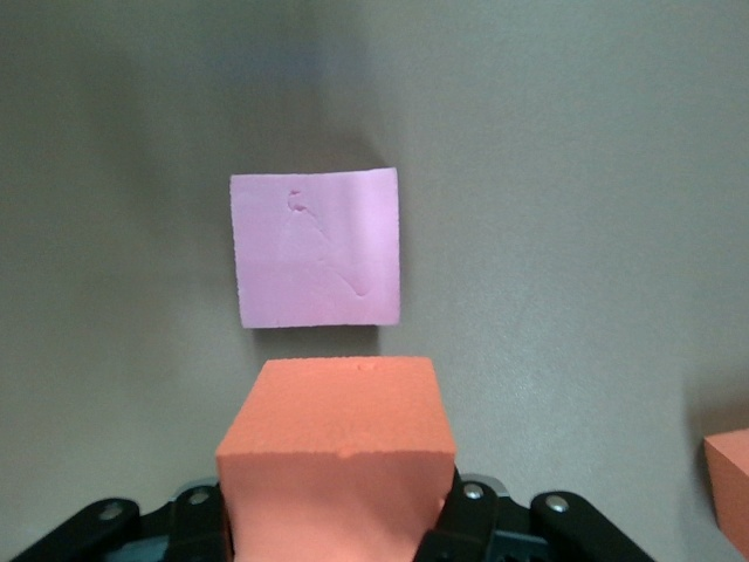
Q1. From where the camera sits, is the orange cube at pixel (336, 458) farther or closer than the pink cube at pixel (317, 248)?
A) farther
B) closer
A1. B

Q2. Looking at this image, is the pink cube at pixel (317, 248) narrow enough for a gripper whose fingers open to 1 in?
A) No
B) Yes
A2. A

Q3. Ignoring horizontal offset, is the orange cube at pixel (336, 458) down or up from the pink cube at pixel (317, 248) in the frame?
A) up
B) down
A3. B

